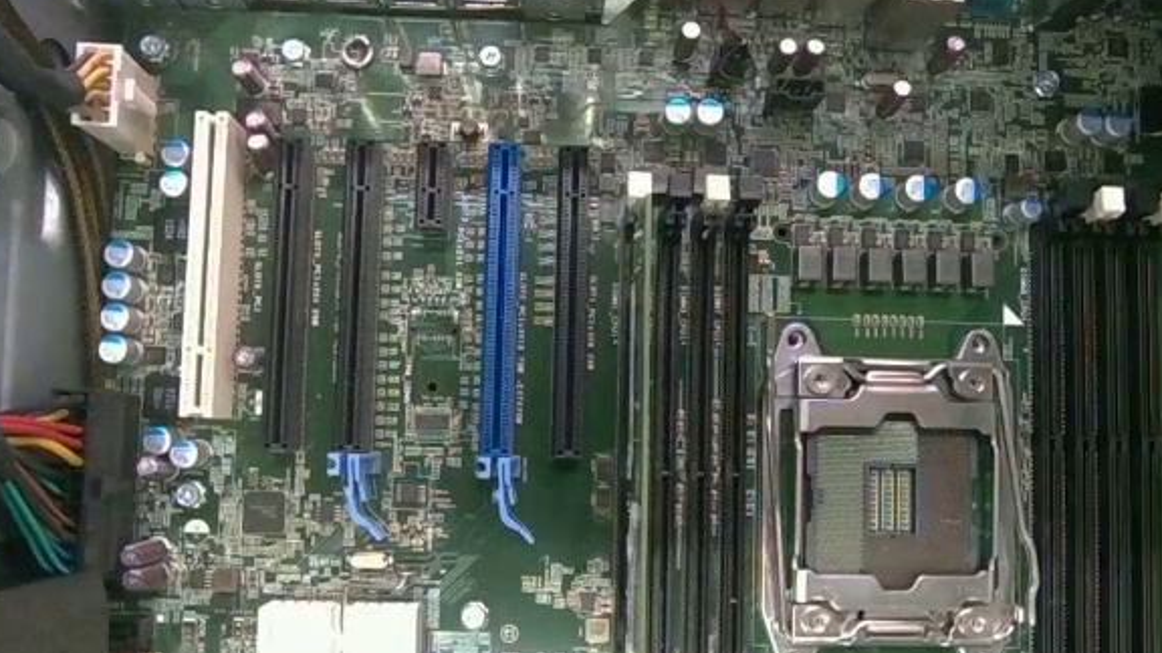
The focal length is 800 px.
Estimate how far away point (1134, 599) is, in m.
0.24
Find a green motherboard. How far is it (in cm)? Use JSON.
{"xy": [515, 613], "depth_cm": 23.2}
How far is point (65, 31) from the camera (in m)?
0.22
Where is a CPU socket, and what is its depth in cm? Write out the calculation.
Location: (896, 539)
Endpoints: (898, 359), (898, 643)
Apparent span = 643 - 359 = 284 px
True span ≈ 8.4 cm
Depth = focal length · true span / apparent span = 800 · 8.4 / 284 = 23.7 cm
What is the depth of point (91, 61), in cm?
20.9
